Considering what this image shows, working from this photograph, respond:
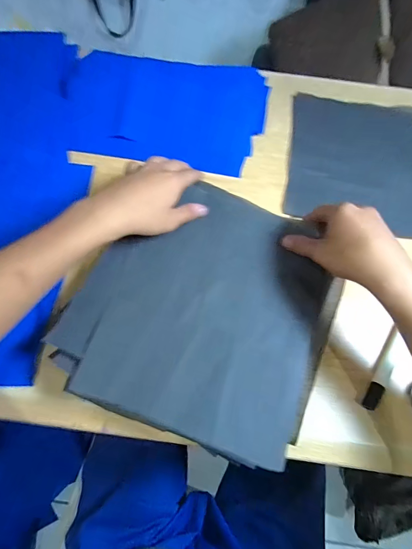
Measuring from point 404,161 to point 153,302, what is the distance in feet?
1.441

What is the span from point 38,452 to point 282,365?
2.948ft

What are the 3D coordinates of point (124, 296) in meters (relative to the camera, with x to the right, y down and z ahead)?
(-0.084, 0.023, 0.319)

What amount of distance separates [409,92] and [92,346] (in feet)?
2.052

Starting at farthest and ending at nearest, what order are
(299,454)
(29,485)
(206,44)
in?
(206,44), (29,485), (299,454)

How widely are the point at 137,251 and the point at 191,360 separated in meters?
0.129

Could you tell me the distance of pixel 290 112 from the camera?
50.4cm

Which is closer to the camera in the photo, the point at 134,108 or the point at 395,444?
the point at 395,444

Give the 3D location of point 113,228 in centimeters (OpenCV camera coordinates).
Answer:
(-8.7, -4.3, 29.0)

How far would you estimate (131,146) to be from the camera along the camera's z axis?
46.9 centimetres

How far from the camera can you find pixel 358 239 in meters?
0.274

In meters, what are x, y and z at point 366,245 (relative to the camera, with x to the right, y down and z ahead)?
(0.139, -0.025, 0.270)

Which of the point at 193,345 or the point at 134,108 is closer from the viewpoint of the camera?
the point at 193,345

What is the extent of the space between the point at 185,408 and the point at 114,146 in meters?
0.382

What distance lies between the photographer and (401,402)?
0.322m

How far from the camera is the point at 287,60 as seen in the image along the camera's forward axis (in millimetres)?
730

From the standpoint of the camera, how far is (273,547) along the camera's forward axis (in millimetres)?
396

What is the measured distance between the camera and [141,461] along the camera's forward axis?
420 mm

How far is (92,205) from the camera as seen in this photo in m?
0.286

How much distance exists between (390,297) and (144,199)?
0.781 feet

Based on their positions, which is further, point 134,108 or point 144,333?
point 134,108

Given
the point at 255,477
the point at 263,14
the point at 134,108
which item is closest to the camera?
the point at 255,477

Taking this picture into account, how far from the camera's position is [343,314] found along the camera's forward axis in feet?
1.378
